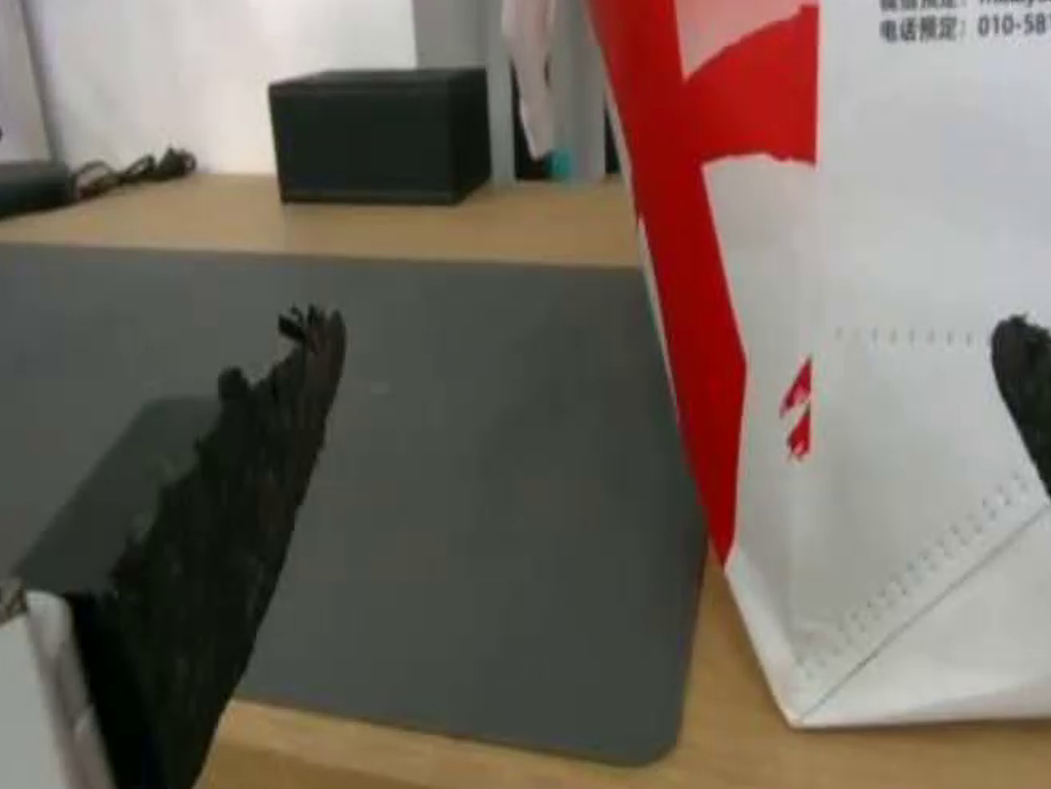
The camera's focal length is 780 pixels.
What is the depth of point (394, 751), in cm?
26.7
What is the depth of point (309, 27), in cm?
91.5
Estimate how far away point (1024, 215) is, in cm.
21.9
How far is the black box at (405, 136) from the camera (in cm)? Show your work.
Real span ≈ 22.3 cm
Edge pixels: (275, 139), (488, 135)
Span in pixels = sqrt((488 - 275)^2 + (139 - 135)^2) = 213 px
Distance = focal length * real span / span in pixels = 780 * 22.3 / 213 = 81.7 cm
